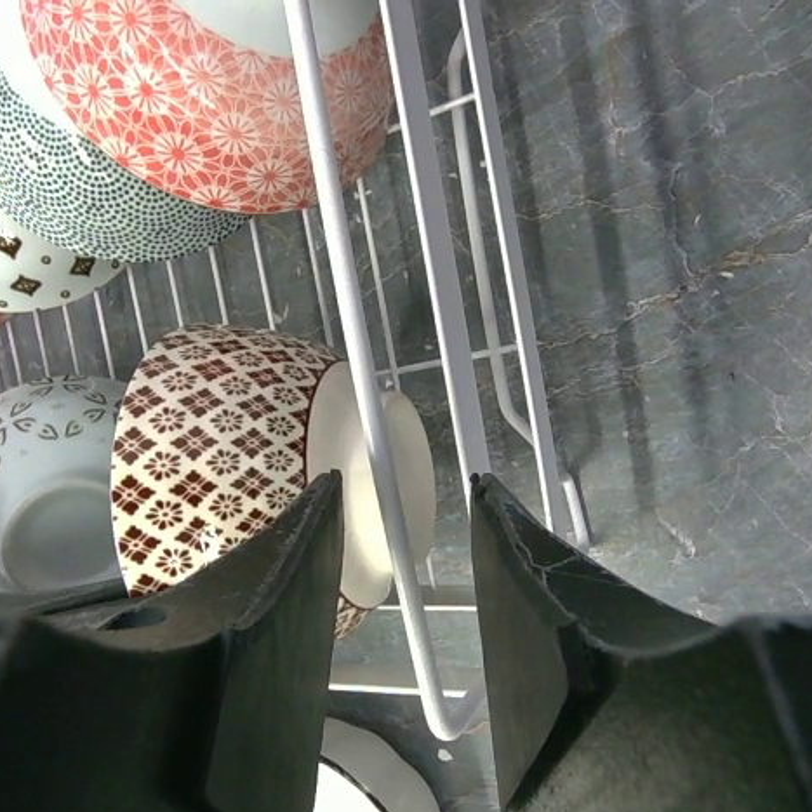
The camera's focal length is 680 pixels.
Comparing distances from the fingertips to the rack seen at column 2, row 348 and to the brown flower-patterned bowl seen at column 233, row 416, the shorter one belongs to the brown flower-patterned bowl.
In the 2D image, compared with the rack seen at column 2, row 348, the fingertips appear lower.
